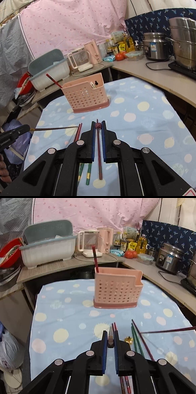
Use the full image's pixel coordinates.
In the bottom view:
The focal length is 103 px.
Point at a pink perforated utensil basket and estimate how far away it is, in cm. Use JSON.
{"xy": [117, 289], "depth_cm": 36.5}
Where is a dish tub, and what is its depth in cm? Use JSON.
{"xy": [48, 251], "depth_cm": 50.6}
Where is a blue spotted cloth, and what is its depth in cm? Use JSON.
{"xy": [63, 318], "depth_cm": 34.3}
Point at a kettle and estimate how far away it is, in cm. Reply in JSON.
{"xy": [90, 243], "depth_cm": 88.0}
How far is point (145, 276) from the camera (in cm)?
66.9
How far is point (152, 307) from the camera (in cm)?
45.6
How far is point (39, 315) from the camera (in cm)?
32.3
